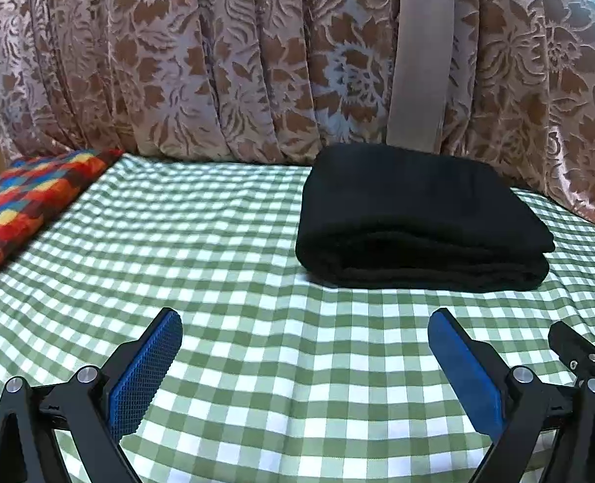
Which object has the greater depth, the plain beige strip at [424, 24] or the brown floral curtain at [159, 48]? the brown floral curtain
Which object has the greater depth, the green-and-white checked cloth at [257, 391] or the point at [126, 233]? the point at [126, 233]
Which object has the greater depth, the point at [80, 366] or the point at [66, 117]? the point at [66, 117]
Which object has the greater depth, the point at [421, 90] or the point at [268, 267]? the point at [421, 90]
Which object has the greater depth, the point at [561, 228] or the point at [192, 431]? the point at [561, 228]
